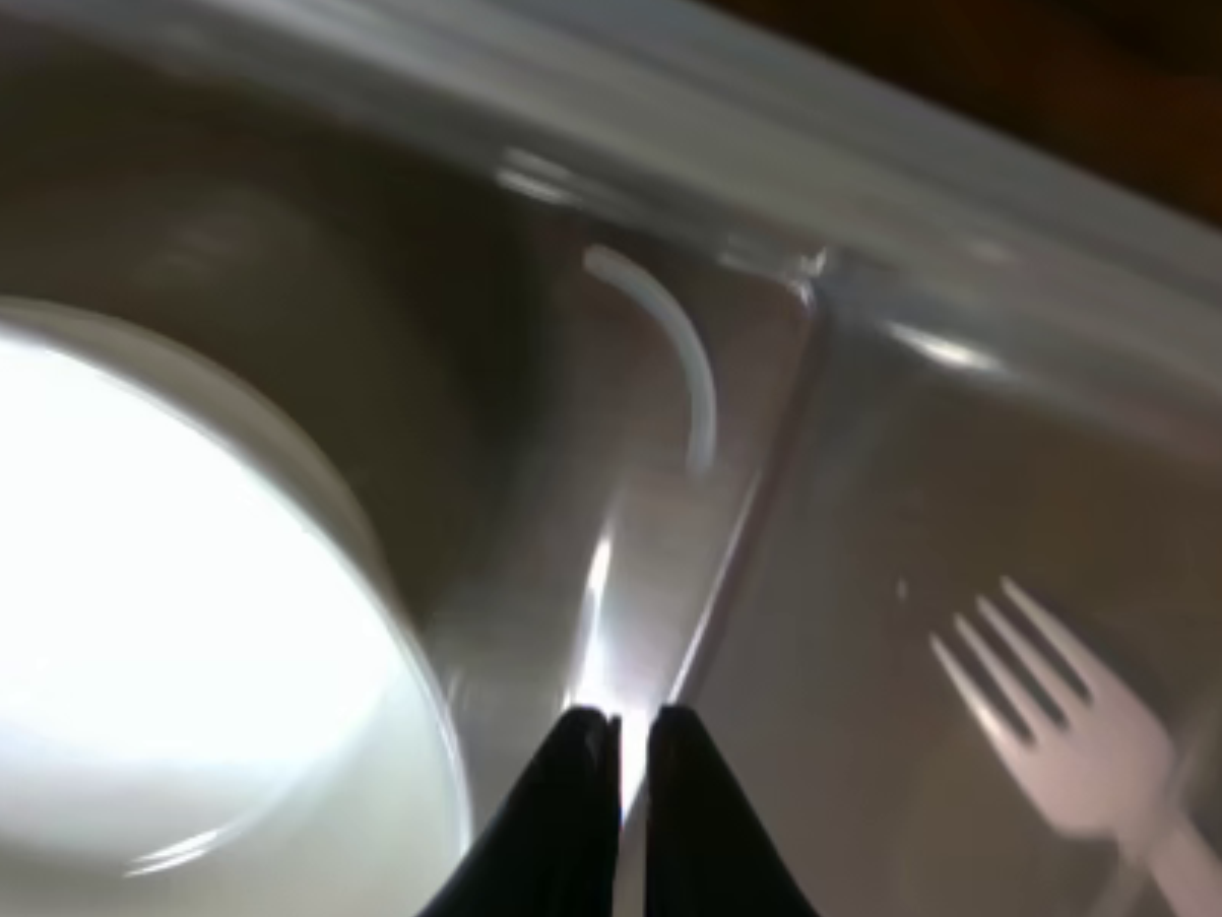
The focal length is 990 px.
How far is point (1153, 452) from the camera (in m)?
0.166
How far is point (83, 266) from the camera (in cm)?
13.1
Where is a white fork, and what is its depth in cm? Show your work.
Pixel: (1089, 763)
Opposite edges: (1080, 837), (1174, 760)
Span in pixels = sqrt((1174 - 1080)^2 + (837 - 760)^2) = 122 px
True span ≈ 2.3 cm
Distance from the camera = focal length * true span / span in pixels = 990 * 2.3 / 122 = 18.7 cm
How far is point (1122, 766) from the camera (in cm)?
18.5
